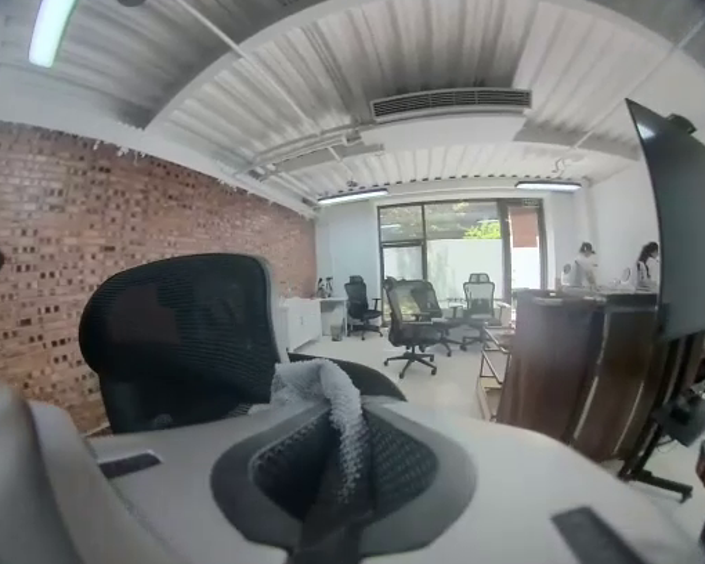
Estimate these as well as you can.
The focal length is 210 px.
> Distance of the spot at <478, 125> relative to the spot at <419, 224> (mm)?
approximately 2546 millimeters
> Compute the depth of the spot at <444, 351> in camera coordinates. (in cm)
approximately 273.8 centimeters
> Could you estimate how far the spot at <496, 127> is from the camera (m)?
approximately 1.533 meters
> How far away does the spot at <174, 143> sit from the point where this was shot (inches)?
approximately 62.1 inches
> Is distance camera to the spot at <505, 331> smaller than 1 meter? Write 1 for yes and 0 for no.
0
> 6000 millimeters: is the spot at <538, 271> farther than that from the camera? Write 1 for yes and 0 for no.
0
